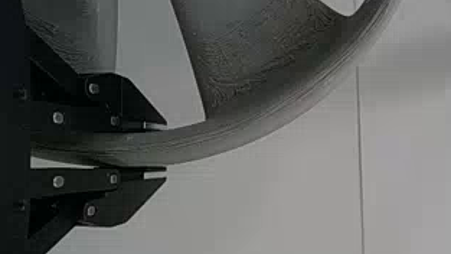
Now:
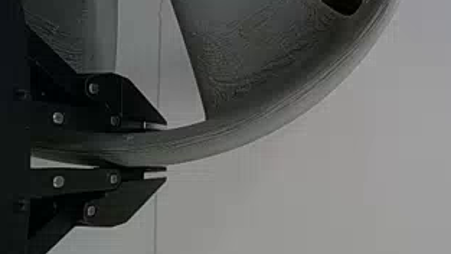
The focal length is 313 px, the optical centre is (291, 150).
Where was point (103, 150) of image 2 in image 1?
on the gripper
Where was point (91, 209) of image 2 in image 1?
on the gripper
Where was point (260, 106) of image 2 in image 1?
moved
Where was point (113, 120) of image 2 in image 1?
on the gripper
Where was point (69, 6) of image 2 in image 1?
moved
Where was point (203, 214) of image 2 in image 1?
[413, 215]
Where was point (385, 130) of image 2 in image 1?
out of view
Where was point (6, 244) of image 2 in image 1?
on the gripper
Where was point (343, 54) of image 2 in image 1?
moved
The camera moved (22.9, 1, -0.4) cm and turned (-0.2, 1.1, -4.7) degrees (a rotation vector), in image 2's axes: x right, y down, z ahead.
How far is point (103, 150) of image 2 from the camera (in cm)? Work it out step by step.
Match in image 1: it moves with the camera, so can't triangulate
Estimated depth ≈ 11.3 cm
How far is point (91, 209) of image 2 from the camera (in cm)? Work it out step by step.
Match in image 1: it moves with the camera, so can't triangulate
Estimated depth ≈ 10.8 cm
